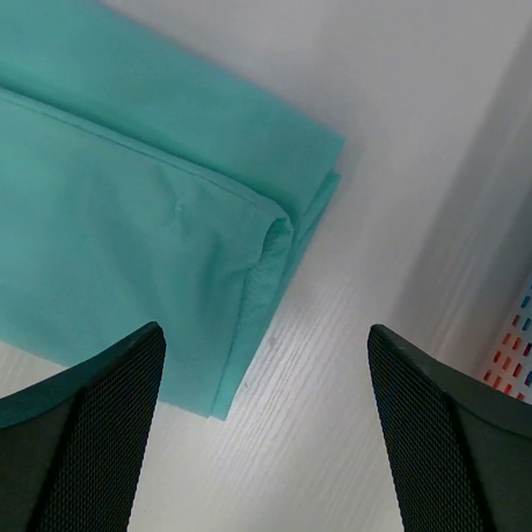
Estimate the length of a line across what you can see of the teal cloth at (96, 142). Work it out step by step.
True size ≈ 17.0 cm
Opposite edges: (13, 343), (144, 29)
Size in the image = √((144 − 13)² + (343 − 29)²) = 340 px
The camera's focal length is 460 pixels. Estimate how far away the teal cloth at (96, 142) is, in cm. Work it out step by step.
Distance = focal length × true size ÷ size in the image = 460 × 17.0 ÷ 340 = 23.0 cm
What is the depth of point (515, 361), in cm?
20.9
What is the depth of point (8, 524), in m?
0.065
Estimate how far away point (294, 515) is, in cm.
26.1
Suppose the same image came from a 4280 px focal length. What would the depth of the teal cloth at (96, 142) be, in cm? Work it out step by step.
Distance = focal length × true size ÷ size in the image = 4280 × 17.0 ÷ 340 = 214.0 cm
